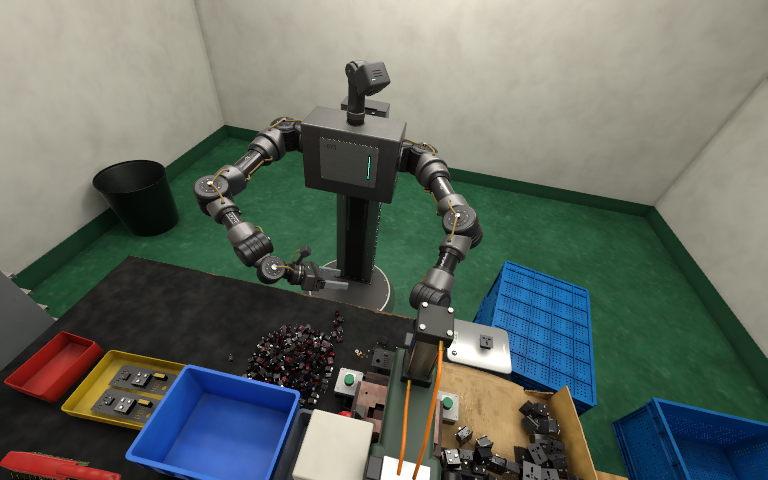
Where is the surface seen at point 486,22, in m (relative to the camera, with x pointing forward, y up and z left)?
(2.404, 1.655, -0.780)

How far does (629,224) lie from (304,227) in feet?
10.16

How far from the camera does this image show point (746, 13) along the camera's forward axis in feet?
6.93

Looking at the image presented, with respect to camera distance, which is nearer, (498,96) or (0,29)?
(0,29)

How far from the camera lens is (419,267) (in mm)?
2391

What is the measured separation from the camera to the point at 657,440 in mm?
1432

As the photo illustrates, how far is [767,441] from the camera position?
148.3 centimetres

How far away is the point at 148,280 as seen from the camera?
1.18m

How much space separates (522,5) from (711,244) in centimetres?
233.3

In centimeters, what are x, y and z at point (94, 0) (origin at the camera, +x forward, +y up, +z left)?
(193.9, 146.9, 177.6)

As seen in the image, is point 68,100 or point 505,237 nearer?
point 68,100

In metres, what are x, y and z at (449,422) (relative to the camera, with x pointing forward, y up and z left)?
(0.905, -0.523, -0.188)

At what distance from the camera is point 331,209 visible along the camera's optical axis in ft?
9.13

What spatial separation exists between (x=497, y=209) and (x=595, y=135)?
1.03 m

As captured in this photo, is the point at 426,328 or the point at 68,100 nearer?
the point at 426,328

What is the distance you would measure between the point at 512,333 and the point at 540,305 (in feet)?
0.74

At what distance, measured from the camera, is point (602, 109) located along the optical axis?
264.7 centimetres

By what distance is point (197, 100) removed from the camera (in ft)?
9.69

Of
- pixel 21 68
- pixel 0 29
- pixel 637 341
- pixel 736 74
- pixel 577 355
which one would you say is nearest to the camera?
pixel 577 355

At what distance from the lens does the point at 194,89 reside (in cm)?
288.9

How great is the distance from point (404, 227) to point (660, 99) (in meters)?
2.28

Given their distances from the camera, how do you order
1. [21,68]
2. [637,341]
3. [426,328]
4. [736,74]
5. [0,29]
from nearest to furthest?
1. [426,328]
2. [0,29]
3. [21,68]
4. [637,341]
5. [736,74]

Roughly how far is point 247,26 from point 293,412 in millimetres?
3148
